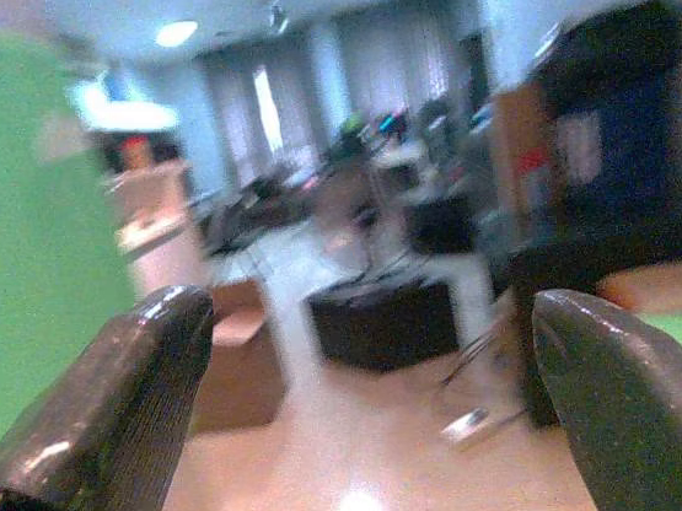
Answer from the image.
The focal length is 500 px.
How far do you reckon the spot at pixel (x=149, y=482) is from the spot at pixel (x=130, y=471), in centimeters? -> Approximately 0.8cm.
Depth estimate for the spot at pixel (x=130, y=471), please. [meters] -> Approximately 0.065m.
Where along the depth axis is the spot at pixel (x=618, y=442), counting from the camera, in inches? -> Approximately 2.9in.
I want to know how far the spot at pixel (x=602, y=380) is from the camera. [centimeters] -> Approximately 7.9cm.
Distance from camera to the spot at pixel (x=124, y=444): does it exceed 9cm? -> No.
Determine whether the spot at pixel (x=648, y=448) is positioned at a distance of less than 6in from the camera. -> Yes.
